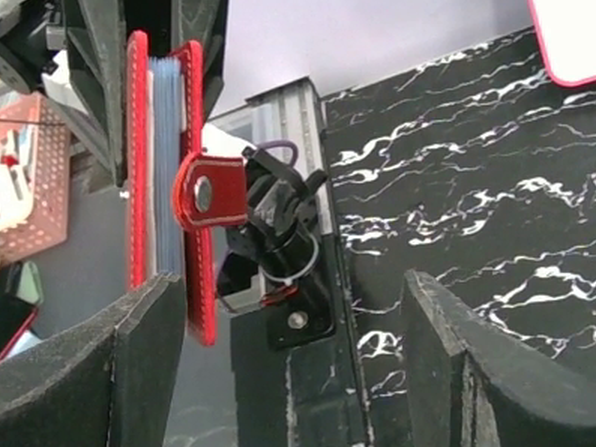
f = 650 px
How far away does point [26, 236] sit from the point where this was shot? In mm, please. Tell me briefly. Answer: The camera sees point [26, 236] at a depth of 881 millimeters.
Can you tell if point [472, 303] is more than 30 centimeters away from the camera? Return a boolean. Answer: true
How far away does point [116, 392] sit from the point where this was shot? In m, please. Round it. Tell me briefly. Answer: Point [116, 392] lies at roughly 0.10 meters from the camera.
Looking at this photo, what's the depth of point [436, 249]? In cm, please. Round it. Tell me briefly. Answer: Looking through the camera, point [436, 249] is about 64 centimeters away.
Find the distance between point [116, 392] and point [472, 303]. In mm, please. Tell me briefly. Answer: Point [116, 392] and point [472, 303] sit about 530 millimeters from each other.
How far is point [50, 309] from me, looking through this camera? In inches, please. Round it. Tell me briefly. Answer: In camera coordinates, point [50, 309] has a depth of 32 inches.
